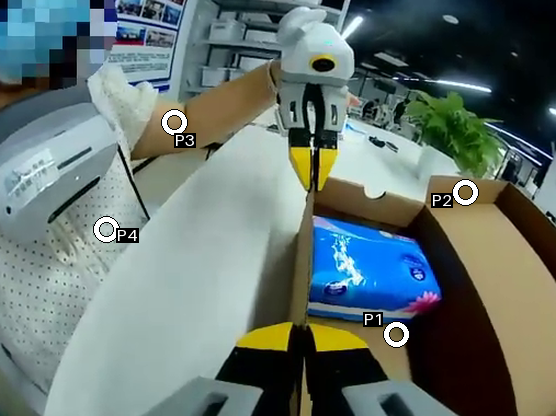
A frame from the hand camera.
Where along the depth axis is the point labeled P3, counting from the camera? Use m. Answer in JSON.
{"result_m": 0.356}

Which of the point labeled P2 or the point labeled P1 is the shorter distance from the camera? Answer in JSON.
{"result": "point labeled P1"}

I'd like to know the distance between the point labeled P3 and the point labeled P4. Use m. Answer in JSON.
{"result_m": 0.223}

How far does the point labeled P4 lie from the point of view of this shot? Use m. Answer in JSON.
{"result_m": 0.218}

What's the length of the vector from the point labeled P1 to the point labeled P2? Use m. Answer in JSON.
{"result_m": 0.207}

